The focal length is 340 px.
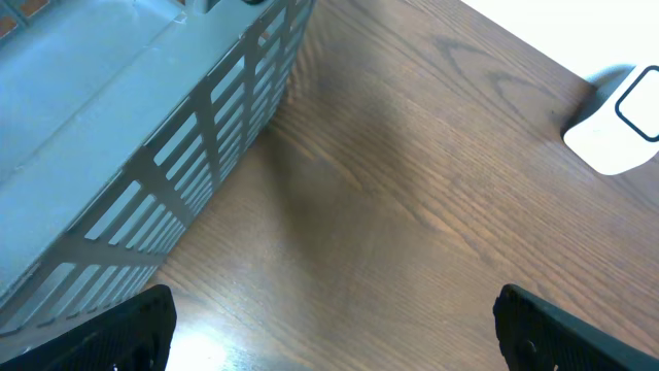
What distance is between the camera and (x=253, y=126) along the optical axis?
28.5cm

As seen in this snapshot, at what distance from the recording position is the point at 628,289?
1.381ft

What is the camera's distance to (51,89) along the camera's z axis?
0.33 m

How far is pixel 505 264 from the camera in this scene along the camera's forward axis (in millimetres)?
396

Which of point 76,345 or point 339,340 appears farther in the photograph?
point 339,340

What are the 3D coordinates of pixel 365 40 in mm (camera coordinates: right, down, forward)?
(44, -196, 448)

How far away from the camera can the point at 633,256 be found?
437 millimetres

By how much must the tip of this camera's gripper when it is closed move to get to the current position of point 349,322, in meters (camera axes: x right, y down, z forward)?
(0.019, 0.105, 0.246)

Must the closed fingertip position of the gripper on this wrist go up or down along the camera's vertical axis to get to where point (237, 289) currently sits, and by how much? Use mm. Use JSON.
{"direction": "down", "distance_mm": 68}

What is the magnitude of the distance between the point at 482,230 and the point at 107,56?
0.46 metres

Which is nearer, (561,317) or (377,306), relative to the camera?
(561,317)

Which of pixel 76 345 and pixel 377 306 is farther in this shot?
pixel 377 306

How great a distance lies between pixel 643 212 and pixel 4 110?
2.503ft

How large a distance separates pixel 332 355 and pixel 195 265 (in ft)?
0.53

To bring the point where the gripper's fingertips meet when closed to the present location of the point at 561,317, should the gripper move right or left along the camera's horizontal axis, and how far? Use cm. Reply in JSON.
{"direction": "right", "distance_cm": 5.0}

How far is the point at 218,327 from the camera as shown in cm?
31.6

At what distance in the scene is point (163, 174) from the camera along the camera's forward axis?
0.15m

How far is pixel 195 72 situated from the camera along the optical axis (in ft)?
0.31

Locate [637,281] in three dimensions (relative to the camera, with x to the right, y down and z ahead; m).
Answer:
(0.394, 0.123, 0.427)

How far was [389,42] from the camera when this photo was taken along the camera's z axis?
45.6cm

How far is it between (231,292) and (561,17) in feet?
1.82

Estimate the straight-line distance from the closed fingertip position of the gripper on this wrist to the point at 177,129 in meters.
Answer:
0.09

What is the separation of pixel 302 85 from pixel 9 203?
35.0cm

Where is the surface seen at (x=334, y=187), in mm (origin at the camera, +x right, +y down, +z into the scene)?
(2, 1, 380)

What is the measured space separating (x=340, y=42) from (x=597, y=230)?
42.0 cm

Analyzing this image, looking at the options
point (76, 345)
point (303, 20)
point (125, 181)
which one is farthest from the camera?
point (303, 20)

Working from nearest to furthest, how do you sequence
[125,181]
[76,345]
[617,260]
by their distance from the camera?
[76,345] → [125,181] → [617,260]
